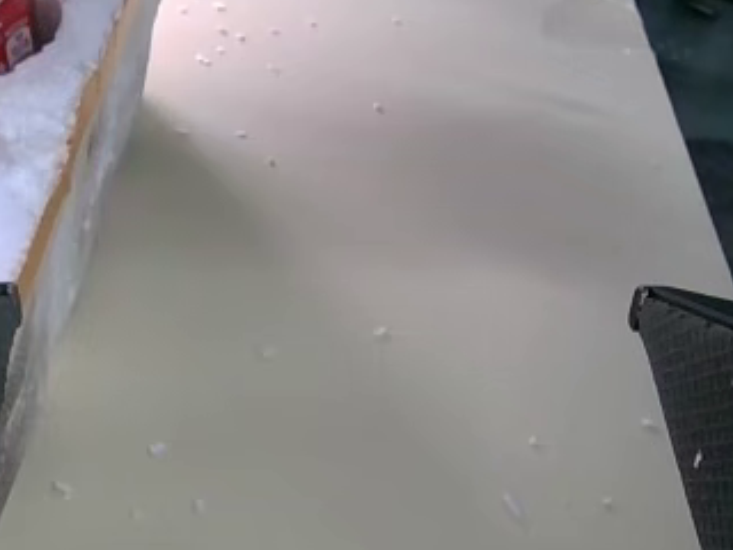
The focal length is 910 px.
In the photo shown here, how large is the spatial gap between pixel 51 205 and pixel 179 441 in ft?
0.309

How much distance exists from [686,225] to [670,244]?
17 mm

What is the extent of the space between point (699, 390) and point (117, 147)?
0.249 m

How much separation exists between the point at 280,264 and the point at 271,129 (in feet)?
0.243

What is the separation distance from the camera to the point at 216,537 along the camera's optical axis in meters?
0.247

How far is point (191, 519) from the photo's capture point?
248 millimetres

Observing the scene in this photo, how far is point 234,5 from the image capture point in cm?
42.0

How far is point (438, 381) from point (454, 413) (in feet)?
0.041

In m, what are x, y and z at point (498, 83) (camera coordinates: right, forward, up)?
(0.060, 0.429, 0.089)

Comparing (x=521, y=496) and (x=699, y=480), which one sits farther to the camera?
(x=521, y=496)

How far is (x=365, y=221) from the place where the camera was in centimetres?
34.6

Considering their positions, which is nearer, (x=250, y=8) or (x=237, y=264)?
(x=237, y=264)

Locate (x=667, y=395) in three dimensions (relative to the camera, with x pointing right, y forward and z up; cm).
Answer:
(3.2, 10.2, -1.3)

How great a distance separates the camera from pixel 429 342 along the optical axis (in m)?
0.314

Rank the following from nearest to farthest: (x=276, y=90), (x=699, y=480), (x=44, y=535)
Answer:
(x=699, y=480) → (x=44, y=535) → (x=276, y=90)

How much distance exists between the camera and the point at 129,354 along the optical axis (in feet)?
0.912

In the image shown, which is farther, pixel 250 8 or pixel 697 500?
pixel 250 8

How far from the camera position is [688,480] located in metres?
0.098

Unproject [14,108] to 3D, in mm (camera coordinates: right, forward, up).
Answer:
(-83, 203, 39)

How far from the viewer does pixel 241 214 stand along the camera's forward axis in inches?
13.06

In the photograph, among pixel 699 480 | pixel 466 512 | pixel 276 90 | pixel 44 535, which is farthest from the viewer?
pixel 276 90

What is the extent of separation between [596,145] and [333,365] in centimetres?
18.5

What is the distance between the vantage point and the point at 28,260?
0.183 metres
